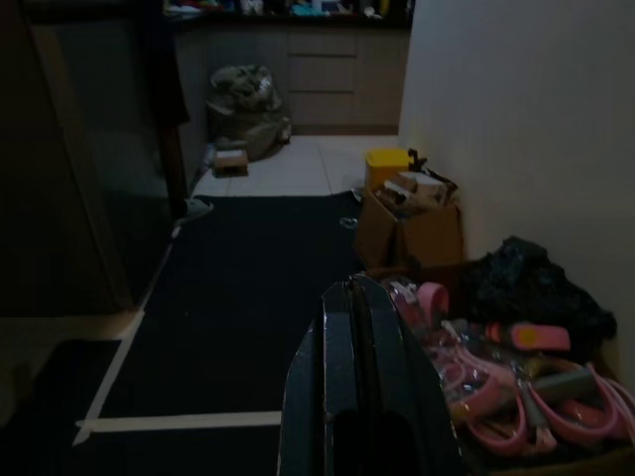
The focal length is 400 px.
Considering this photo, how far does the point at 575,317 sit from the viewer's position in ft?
2.48

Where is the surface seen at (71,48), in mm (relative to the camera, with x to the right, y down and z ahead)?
(-589, -442, 963)

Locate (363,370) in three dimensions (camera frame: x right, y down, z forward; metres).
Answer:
(0.009, 0.026, 0.075)

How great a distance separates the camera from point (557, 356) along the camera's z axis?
0.74 metres

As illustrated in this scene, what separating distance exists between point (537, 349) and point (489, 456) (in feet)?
0.70

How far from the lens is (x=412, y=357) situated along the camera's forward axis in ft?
0.26

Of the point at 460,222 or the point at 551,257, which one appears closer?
the point at 551,257

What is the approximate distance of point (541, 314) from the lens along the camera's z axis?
770 mm

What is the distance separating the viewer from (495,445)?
65.3 cm

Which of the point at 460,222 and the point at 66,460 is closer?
the point at 66,460

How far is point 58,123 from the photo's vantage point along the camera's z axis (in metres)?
1.00

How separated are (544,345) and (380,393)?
0.80 metres

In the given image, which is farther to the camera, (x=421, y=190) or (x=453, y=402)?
(x=421, y=190)

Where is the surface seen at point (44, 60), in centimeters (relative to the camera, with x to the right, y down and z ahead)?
(-62.6, -39.3, 92.0)

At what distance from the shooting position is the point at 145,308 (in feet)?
4.64

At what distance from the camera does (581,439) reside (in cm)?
61.7

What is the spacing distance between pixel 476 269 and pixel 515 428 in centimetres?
38.5

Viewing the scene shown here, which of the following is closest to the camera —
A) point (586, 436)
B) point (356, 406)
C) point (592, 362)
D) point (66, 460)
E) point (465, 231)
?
point (356, 406)

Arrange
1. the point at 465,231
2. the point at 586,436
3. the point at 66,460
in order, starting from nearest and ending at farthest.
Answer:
the point at 586,436
the point at 66,460
the point at 465,231

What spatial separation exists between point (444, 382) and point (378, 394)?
2.494ft

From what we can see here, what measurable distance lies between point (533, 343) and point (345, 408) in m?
0.81

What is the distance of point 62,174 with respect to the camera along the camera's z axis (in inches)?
42.41

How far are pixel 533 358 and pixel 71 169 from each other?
1.18 meters
